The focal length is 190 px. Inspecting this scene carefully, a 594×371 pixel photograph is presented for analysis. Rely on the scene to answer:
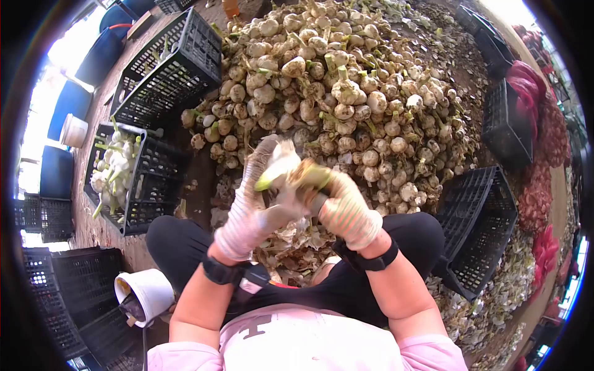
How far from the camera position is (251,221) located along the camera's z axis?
21.2 cm

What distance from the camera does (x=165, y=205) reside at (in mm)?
506

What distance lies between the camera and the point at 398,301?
0.231m

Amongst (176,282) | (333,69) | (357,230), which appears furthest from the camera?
(333,69)

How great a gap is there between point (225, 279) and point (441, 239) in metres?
0.367

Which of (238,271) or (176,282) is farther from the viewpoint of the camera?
(176,282)

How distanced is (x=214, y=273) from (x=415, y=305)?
30.2 cm

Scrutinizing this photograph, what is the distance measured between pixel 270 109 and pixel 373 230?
0.473 metres

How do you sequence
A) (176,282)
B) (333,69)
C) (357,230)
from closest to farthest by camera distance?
1. (357,230)
2. (176,282)
3. (333,69)

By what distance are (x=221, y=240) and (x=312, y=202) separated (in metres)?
0.125

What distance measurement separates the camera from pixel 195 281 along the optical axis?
0.225m

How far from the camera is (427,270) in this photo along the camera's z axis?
28.5cm

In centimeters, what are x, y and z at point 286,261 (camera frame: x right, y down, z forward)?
(-5.6, 23.0, 61.3)

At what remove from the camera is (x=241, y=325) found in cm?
21.4

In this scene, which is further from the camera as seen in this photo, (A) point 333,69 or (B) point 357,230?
(A) point 333,69

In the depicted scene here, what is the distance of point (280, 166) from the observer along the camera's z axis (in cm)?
24.1

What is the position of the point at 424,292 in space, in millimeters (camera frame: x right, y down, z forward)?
(192, 158, 227)

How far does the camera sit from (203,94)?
1.692 feet

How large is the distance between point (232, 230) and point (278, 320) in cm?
14.2

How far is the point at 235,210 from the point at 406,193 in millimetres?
524

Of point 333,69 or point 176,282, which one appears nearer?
point 176,282

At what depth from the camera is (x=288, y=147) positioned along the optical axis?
9.57 inches

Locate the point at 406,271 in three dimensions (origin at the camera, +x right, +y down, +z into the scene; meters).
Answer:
(0.152, 0.116, 0.233)
